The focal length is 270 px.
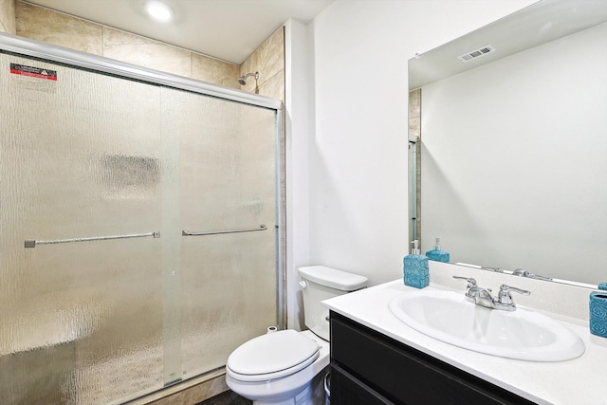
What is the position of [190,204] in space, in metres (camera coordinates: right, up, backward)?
(-0.67, -0.01, -1.60)

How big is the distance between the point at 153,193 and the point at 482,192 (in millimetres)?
1613

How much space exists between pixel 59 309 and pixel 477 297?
1793 mm

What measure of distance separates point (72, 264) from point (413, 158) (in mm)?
1719

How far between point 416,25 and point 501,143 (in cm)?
70

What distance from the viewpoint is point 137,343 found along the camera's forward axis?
1440 millimetres

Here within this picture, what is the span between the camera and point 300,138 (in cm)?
196

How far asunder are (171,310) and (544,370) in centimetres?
162

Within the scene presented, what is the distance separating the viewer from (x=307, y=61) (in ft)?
6.46

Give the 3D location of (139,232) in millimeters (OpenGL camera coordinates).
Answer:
(-881, -163, -1446)

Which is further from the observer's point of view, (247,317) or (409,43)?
(247,317)

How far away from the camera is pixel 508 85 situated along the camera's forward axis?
1.03m

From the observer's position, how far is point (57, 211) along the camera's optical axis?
1.25 meters

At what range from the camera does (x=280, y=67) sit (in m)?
2.01

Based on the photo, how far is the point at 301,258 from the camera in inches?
76.3

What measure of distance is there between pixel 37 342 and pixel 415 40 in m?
2.24

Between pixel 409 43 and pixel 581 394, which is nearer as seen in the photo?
pixel 581 394

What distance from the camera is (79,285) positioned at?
1.29 metres

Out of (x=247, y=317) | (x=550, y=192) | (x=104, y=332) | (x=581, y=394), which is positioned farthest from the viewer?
(x=247, y=317)

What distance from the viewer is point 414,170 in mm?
1315

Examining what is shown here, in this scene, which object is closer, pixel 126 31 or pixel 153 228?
pixel 153 228

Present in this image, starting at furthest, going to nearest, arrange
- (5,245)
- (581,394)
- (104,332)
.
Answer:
(104,332) → (5,245) → (581,394)

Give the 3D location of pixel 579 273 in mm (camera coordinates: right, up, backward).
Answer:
(900, -232, -877)
